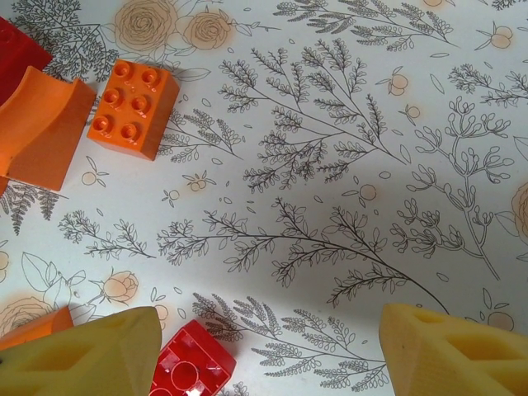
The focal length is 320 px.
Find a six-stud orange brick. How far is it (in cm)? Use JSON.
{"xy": [140, 94], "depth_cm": 17.3}
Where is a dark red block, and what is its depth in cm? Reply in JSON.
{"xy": [195, 366], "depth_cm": 14.7}
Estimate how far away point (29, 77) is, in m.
0.179
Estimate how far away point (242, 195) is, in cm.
18.1
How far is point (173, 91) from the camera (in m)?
0.187
